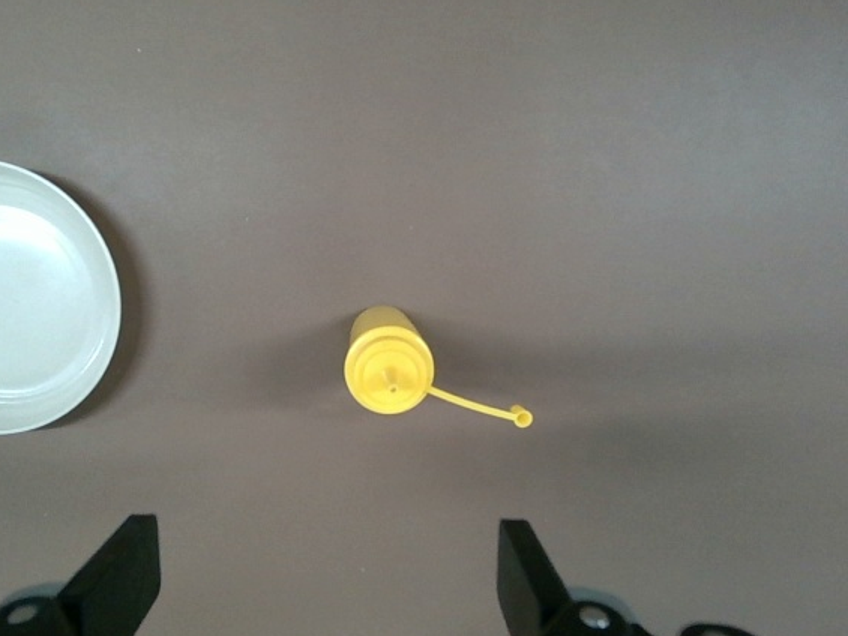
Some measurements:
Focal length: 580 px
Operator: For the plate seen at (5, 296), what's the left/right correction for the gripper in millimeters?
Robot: left: 262 mm
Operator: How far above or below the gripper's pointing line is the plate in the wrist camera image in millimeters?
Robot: up: 46 mm
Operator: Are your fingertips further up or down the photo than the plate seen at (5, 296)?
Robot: down
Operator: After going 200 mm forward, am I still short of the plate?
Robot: yep
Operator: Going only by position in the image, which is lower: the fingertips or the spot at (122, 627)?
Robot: the spot at (122, 627)
